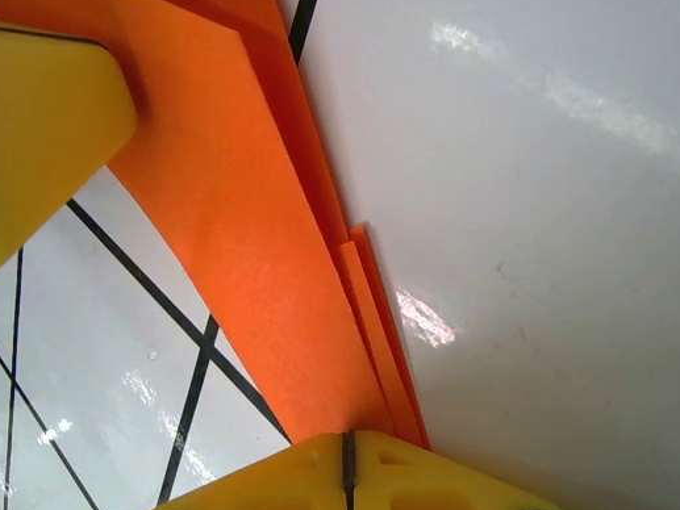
1. What's the camera depth reading for the spot at (69, 391)?
[A] 11.6cm [B] 17.6cm
B
2. At what distance from the camera does the spot at (482, 397) appear?
[A] 5.4cm [B] 11.0cm [C] 7.7cm
C
3. Measure the spot at (183, 229) to the spot at (69, 391), straight line.
[A] 10.2cm [B] 20.1cm [C] 39.3cm [D] 5.2cm
A
4. I'd like the distance from the camera to the spot at (607, 425).
[A] 1.0cm [B] 3.5cm [C] 1.9cm [D] 6.6cm
D
5. Where along the depth axis is the spot at (621, 505), counting from the camera?
[A] 10.4cm [B] 6.6cm
B
6. what is distance of the spot at (62, 95) to the camera
[A] 4.8cm [B] 7.9cm
B
7. Is the spot at (183, 229) nearer the camera than the spot at (628, 364), or is it the reverse?
[A] the spot at (628, 364) [B] the spot at (183, 229)
A
8. So how far is the spot at (62, 95) from the spot at (621, 505)?
[A] 9.8cm [B] 35.7cm [C] 23.2cm [D] 15.1cm
A
